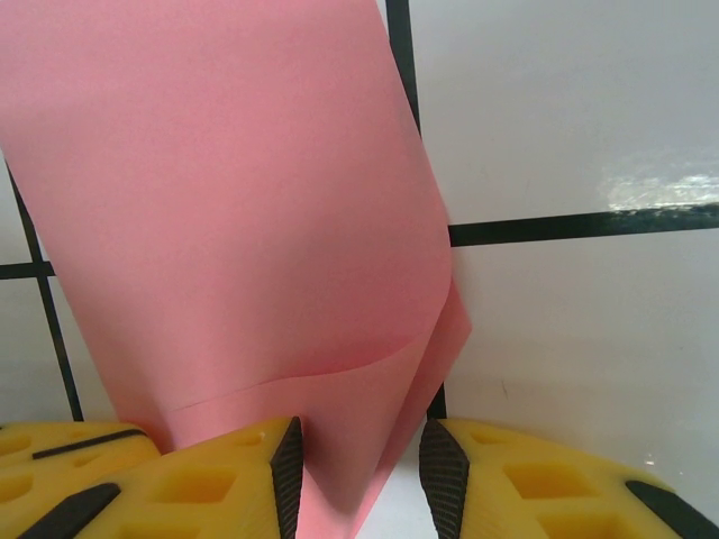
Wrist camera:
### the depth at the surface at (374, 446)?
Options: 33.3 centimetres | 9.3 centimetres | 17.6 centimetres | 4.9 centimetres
9.3 centimetres

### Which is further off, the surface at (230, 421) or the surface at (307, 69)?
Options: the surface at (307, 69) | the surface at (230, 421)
the surface at (230, 421)

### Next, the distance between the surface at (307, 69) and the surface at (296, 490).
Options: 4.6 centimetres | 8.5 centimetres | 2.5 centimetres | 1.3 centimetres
8.5 centimetres

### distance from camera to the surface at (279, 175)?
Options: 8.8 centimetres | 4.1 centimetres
8.8 centimetres

